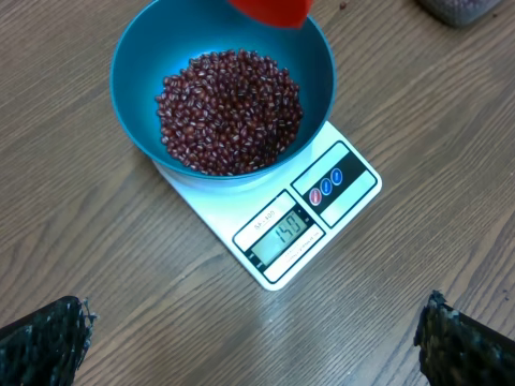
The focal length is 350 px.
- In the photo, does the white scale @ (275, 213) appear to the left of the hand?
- Nope.
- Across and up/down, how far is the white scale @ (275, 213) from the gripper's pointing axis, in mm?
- Right: 16 millimeters, down: 81 millimeters.
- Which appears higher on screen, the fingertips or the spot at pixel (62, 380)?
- The fingertips.
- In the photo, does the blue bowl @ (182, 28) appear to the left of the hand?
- Yep.
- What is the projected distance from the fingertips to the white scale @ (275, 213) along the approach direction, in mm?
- Approx. 202 millimeters.
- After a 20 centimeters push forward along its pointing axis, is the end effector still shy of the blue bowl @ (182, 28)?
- Yep.
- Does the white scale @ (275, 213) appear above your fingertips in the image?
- Yep.
